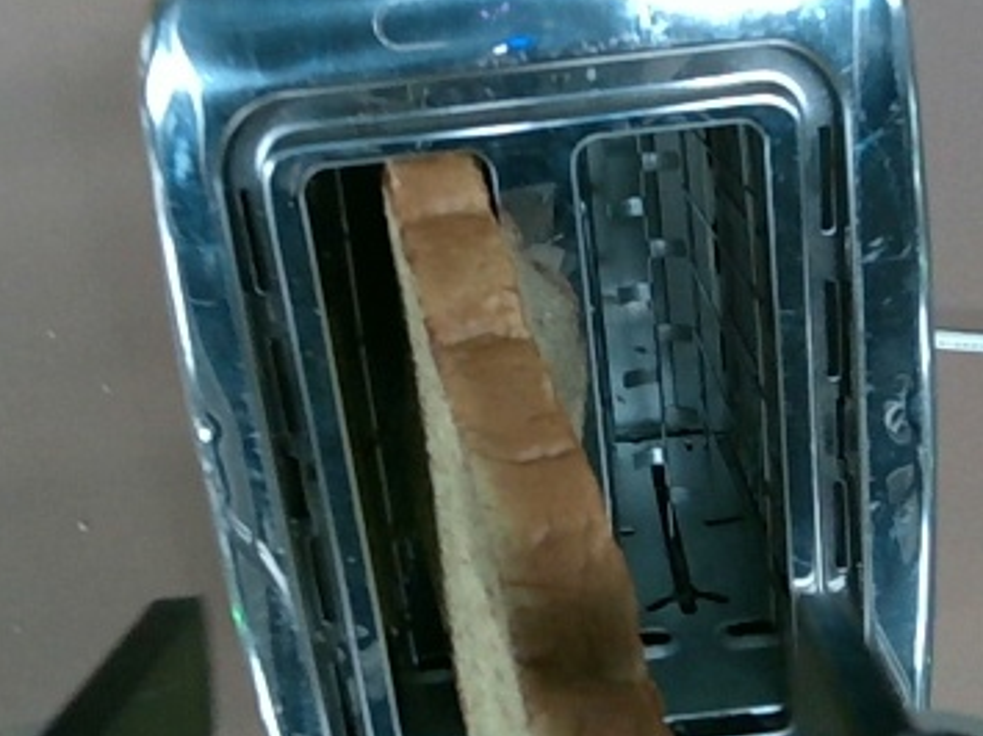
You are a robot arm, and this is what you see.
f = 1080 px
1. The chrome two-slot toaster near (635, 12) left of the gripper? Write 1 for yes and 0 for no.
0
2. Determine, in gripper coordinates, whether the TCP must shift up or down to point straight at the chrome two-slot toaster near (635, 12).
The gripper should go up.
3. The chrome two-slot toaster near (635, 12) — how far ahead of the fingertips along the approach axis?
0.041 m along the approach axis.
